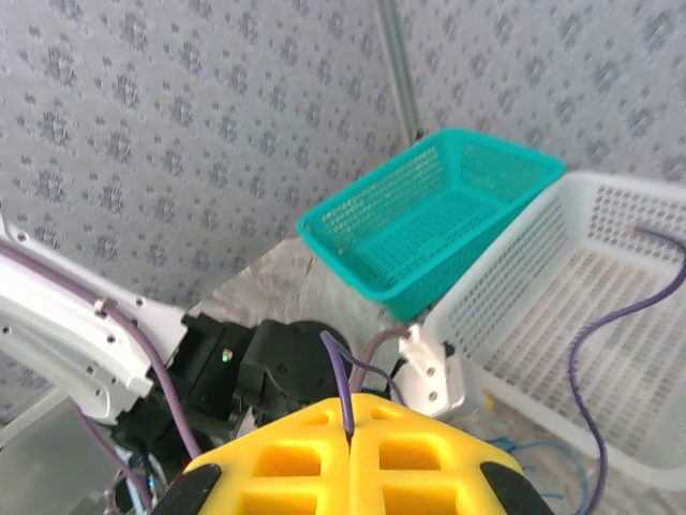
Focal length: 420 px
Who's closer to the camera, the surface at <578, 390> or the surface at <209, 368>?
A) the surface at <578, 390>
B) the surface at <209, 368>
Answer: B)
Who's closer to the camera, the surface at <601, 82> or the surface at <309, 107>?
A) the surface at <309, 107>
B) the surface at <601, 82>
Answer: B)
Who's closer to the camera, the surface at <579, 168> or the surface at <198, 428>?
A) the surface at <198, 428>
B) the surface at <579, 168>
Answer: A)
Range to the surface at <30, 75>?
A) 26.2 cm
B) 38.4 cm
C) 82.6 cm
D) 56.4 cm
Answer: D)
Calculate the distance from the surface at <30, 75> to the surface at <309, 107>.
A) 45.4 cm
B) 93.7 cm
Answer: A)
